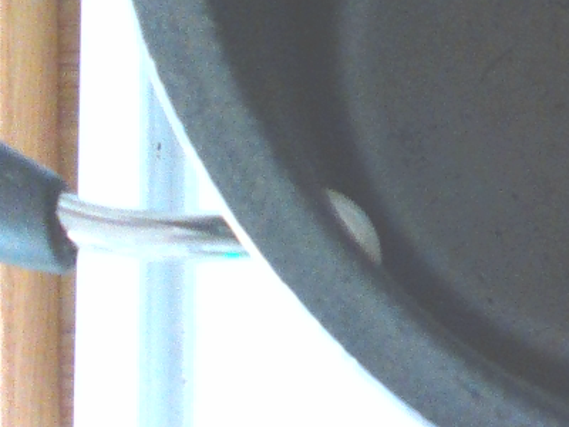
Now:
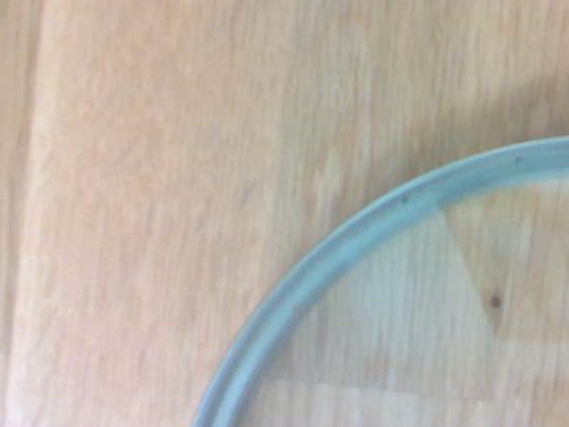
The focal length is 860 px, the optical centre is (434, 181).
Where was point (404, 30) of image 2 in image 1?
out of view
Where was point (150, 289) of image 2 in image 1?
out of view
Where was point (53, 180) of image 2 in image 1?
out of view
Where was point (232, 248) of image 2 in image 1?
out of view
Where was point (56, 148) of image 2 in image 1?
out of view
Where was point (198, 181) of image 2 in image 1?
out of view
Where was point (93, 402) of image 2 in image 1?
out of view
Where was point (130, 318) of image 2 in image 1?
out of view
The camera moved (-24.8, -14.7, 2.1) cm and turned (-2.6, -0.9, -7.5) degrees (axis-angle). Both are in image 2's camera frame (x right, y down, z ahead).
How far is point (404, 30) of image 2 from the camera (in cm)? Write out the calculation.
Same point in image 1: out of view, so can't triangulate
Depth by eye ≈ 18.9 cm
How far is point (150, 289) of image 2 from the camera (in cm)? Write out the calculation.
Same point in image 1: out of view, so can't triangulate
Depth by eye ≈ 19.1 cm
